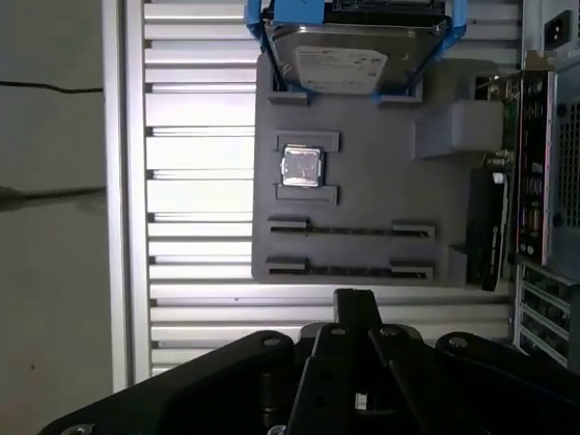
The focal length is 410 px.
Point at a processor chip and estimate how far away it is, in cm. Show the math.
Pixel: (300, 162)
Opposite edges: (281, 164), (322, 168)
Apparent size = √((322 - 281)² + (168 - 164)²) = 41 px
Real size ≈ 3.5 cm
Distance from the camera = focal length × real size / apparent size = 410 × 3.5 / 41 = 35.0 cm
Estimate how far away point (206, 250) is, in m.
0.38
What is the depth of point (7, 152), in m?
1.18
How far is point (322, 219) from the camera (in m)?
0.37
